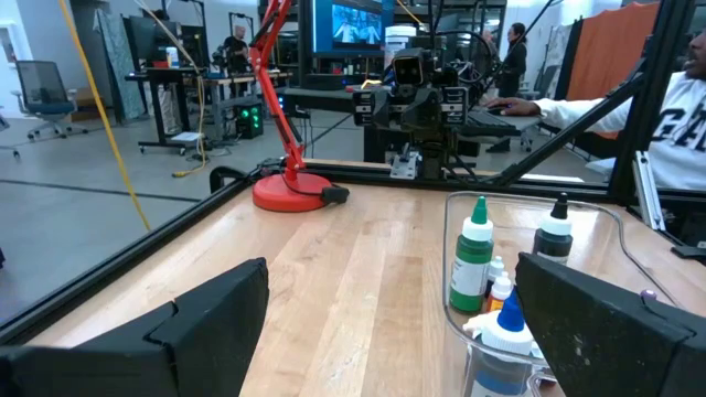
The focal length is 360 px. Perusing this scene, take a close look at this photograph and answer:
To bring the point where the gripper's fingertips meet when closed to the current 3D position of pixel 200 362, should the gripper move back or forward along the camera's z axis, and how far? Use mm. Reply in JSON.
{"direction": "back", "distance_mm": 42}

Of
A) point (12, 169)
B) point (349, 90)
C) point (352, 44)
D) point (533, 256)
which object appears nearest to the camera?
point (533, 256)

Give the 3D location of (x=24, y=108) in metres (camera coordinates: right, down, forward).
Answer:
(-3.631, -1.029, 3.879)

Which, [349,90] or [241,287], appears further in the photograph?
[349,90]

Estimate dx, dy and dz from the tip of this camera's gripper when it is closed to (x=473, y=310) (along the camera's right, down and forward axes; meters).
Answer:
(0.110, 0.091, 0.252)

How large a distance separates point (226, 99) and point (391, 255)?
3.718m

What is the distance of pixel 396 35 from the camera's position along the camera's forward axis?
1244 millimetres

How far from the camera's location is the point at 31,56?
4116mm

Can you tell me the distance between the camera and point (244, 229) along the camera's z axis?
1.745 ft

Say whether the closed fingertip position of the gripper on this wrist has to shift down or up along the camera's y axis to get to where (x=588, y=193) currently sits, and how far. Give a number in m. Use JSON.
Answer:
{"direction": "up", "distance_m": 0.036}

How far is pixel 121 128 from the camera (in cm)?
514.7

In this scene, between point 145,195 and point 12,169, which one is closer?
point 145,195

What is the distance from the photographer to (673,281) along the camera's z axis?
424 millimetres

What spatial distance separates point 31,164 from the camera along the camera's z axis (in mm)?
3474

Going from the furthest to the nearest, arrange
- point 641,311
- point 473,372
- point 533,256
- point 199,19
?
1. point 199,19
2. point 473,372
3. point 533,256
4. point 641,311

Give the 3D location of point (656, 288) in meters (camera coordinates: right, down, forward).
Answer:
(0.351, 0.100, 0.412)

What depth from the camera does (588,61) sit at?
3345 millimetres

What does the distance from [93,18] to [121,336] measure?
6.006 meters

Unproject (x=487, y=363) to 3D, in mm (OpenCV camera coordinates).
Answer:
(88, 108, 238)

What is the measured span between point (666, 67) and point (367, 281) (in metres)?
0.616

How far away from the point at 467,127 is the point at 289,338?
75.7 centimetres

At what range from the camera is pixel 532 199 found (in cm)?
66.5

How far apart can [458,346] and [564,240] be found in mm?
150

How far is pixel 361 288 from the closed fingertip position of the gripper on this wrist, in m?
0.299

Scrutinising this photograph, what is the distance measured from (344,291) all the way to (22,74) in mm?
5142

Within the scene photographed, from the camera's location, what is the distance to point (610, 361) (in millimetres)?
71

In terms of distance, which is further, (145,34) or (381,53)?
(145,34)
